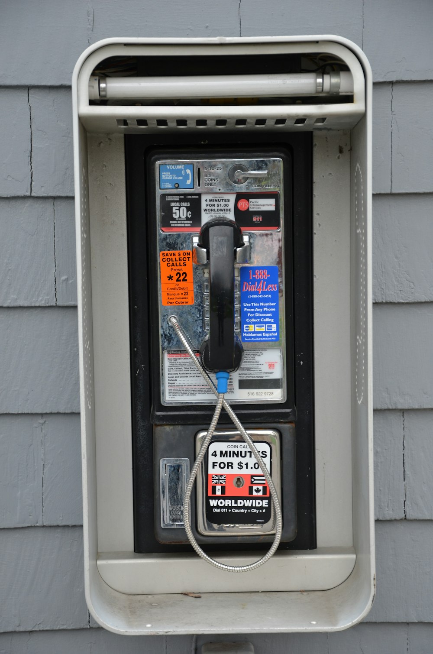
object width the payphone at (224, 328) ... 386 mm
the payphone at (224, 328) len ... 789 mm
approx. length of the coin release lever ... 50 mm
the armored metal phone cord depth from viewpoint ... 937 mm
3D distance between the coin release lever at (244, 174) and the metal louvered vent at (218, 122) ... 75 mm
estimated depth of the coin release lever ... 958 mm
